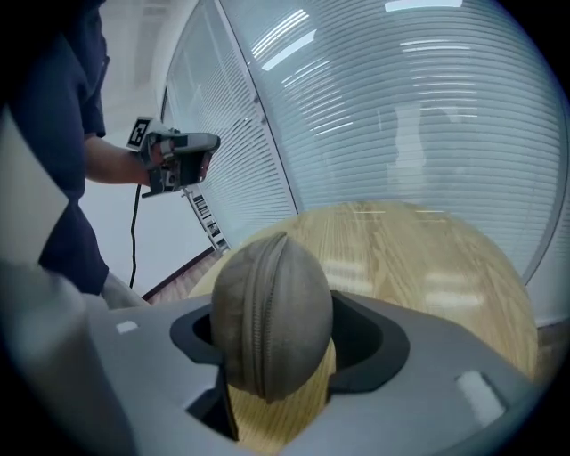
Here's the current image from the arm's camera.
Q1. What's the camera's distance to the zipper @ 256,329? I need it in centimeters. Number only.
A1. 5.5

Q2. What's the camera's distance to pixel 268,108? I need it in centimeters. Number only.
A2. 44.6

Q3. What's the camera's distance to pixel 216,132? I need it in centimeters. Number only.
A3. 71.2

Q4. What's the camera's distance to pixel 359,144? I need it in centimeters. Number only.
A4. 34.9

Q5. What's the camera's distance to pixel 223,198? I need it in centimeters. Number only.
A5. 107.7

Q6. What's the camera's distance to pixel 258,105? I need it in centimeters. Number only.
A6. 44.8

